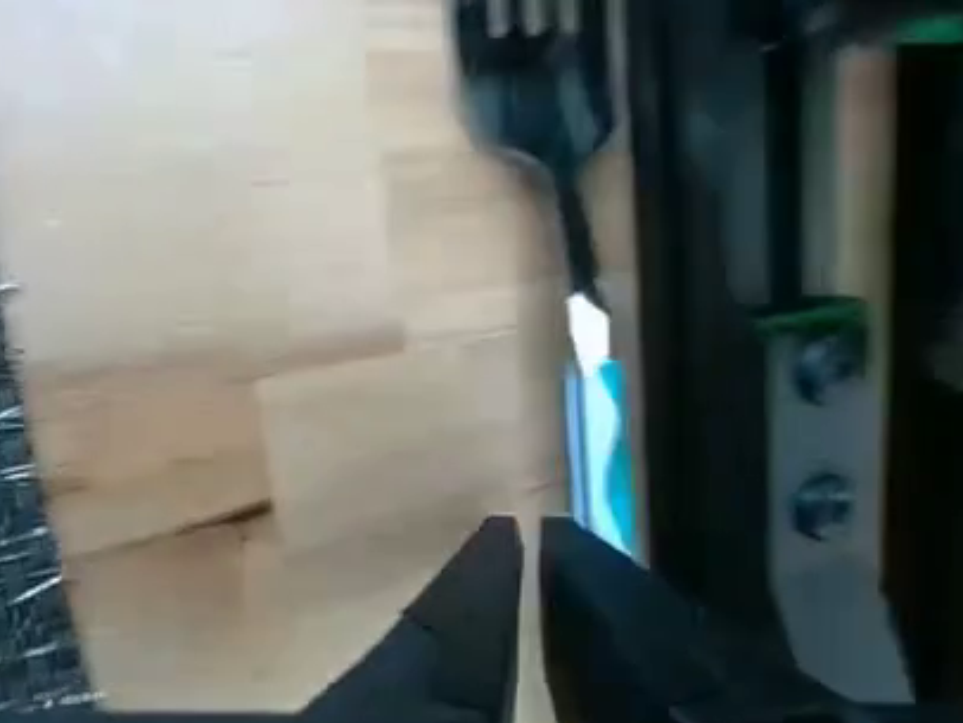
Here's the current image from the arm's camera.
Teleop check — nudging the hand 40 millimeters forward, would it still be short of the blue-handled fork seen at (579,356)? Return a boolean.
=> false
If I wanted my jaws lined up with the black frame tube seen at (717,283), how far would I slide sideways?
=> Roughly 0.021 meters to the right for the black frame tube seen at (717,283).
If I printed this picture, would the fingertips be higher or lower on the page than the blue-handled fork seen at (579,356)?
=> The fingertips are lower in the picture.
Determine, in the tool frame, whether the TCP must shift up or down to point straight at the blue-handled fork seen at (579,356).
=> In the gripper's own frame, the vertical direction toward the blue-handled fork seen at (579,356) is up.
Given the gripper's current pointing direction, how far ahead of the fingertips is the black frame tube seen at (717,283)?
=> Still 0.005 meters.
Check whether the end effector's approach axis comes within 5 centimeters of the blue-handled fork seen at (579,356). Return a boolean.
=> true
